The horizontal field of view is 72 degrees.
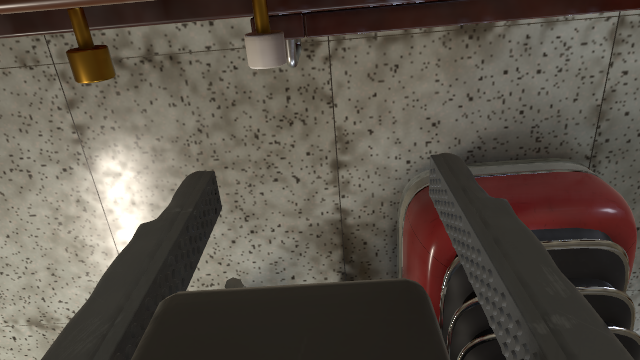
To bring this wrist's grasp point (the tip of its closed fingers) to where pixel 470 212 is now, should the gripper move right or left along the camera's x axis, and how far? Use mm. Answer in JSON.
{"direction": "right", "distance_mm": 41}

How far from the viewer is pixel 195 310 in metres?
0.047

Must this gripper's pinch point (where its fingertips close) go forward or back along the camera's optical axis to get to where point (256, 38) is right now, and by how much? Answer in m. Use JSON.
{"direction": "forward", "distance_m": 0.064}

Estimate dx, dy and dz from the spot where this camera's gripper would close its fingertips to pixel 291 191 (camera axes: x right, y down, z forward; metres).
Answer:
(-0.070, 0.027, 0.889)

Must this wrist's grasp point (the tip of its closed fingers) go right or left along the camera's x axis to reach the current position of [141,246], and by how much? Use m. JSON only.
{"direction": "left", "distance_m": 0.050}

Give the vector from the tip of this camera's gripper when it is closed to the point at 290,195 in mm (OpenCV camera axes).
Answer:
(-73, 37, 894)

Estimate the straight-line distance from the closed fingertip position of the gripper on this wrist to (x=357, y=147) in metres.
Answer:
0.846

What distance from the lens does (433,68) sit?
928 mm

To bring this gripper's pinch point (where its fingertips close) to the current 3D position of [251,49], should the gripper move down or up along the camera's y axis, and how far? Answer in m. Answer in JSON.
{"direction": "up", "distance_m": 0.071}

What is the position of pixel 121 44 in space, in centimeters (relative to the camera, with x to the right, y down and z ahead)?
(-41.5, -28.3, 91.3)

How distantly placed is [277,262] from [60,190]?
22.06 inches

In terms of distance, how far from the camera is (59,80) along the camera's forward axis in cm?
94.7

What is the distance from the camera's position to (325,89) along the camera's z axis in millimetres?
950

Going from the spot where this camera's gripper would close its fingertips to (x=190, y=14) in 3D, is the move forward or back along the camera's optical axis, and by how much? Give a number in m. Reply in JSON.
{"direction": "forward", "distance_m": 0.134}

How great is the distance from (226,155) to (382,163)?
1.198 ft

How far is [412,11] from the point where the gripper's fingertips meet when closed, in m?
0.207

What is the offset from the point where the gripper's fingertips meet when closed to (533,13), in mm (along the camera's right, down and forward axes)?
(155, -123, 152)

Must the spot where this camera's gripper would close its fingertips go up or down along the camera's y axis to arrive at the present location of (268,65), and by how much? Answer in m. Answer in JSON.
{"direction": "up", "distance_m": 0.063}

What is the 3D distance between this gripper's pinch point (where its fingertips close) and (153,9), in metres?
0.213

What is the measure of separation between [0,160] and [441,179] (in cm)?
118.8
